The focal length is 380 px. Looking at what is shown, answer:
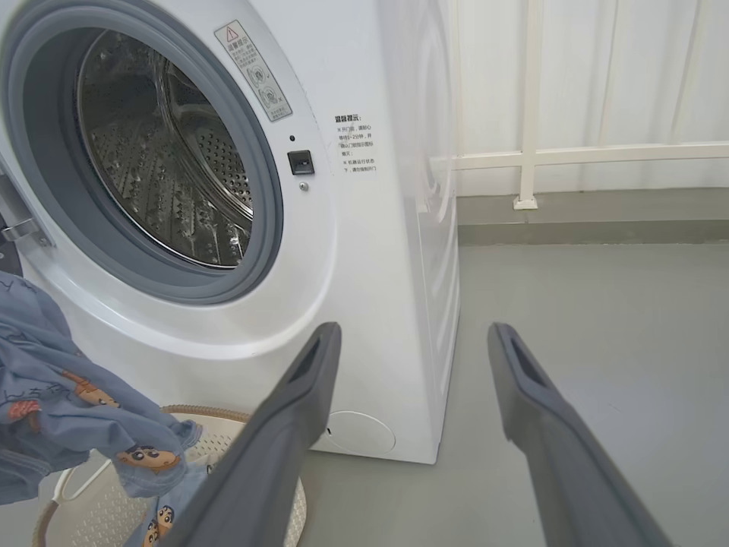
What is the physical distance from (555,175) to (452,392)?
789 mm

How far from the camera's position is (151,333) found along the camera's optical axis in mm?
534

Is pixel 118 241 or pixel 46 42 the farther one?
pixel 118 241

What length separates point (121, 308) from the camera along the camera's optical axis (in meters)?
0.530

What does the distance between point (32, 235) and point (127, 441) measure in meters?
0.366

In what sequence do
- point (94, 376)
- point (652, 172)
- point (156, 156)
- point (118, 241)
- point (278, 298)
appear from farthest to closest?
point (652, 172), point (156, 156), point (118, 241), point (278, 298), point (94, 376)

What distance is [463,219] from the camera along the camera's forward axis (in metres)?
1.055

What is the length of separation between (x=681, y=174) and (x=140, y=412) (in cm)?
134.3

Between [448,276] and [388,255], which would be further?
[448,276]

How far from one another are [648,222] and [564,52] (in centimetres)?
47.9

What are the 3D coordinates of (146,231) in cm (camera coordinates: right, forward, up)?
(-30.9, 55.5, 6.0)

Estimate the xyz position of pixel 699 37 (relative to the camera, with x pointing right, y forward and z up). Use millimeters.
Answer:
(781, 761, 556)

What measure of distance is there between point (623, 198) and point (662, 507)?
34.20 inches

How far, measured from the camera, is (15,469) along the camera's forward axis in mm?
249

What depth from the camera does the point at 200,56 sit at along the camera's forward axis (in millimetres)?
316

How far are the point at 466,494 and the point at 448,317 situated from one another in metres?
0.259

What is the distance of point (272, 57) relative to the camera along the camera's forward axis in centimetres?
29.8

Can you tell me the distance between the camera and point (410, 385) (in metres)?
0.431

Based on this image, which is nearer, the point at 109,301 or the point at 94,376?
the point at 94,376

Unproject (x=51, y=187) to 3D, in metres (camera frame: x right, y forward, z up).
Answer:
(-0.364, 0.453, 0.100)

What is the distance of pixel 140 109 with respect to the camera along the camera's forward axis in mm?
657

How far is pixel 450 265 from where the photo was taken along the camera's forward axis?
2.048 ft

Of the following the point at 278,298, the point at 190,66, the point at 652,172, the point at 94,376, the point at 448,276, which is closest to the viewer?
the point at 94,376
